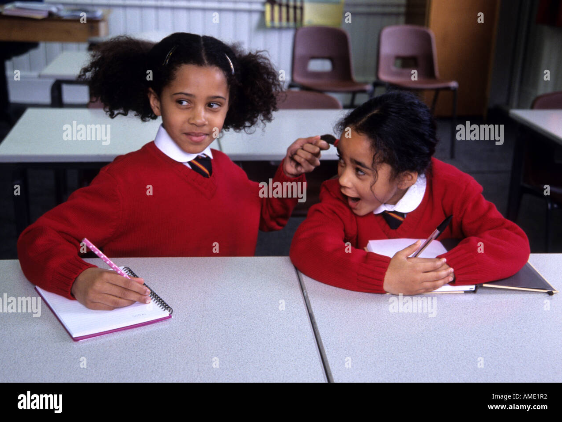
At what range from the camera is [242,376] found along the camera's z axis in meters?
0.88

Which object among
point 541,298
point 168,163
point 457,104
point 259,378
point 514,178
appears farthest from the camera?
point 457,104

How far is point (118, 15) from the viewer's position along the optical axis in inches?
197

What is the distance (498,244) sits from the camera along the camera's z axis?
47.1 inches

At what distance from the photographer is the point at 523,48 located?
16.8 ft

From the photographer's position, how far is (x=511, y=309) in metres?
1.09

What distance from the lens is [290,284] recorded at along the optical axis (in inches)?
46.3

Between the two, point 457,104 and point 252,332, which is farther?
point 457,104

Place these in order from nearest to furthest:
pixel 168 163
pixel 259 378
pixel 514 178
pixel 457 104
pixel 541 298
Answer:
pixel 259 378 < pixel 541 298 < pixel 168 163 < pixel 514 178 < pixel 457 104

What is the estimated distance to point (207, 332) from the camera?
3.26 ft

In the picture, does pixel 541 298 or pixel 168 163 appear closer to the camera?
pixel 541 298

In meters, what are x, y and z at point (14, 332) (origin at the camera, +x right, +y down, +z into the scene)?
(-0.44, 0.20, 0.98)

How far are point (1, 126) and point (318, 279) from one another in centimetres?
415

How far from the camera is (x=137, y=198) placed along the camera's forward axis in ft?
4.55

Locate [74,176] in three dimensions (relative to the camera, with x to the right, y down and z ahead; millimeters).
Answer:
(-1312, -216, 3728)

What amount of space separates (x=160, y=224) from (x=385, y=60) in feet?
11.2

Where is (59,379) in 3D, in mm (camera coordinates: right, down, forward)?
(-325, 248, 862)

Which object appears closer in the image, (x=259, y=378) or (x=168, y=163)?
(x=259, y=378)

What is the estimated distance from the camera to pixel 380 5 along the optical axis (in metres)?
5.20

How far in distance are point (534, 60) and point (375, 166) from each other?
435 centimetres

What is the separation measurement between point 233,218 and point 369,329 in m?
0.61

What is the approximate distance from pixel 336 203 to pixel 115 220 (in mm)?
511

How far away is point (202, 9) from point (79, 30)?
4.62 feet
